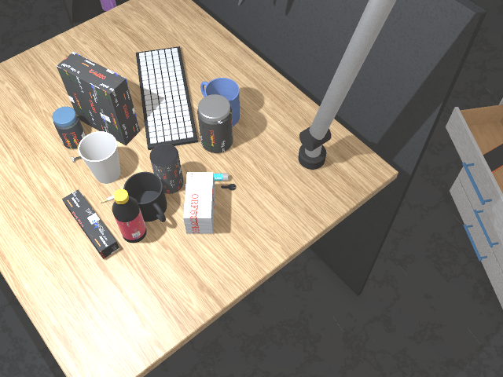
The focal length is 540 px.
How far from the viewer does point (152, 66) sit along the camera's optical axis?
1.535 metres

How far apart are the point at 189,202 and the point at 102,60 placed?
61.4 centimetres

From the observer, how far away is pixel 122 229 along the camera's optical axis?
119.9cm

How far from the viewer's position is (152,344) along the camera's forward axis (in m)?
1.115

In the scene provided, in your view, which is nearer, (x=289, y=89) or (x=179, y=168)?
(x=179, y=168)

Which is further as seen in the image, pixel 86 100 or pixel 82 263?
pixel 86 100

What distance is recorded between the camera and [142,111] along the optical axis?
4.806 ft

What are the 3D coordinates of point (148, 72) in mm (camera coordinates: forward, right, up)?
(1526, -293, 329)

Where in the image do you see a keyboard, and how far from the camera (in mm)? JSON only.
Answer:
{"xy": [165, 98], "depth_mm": 1471}

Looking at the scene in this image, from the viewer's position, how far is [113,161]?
1.271m

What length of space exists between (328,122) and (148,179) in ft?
1.449

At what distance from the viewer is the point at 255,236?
4.112 feet

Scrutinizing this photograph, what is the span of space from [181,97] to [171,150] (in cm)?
28.1

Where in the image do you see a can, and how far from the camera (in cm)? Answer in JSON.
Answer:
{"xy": [167, 167], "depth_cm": 122.4}

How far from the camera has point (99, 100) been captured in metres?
1.289

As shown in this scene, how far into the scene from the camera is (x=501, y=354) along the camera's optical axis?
1992mm

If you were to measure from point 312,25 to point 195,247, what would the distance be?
2.129ft

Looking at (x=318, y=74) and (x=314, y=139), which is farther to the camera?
(x=318, y=74)

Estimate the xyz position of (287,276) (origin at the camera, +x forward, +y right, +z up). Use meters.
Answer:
(2.163, 0.144, -0.352)
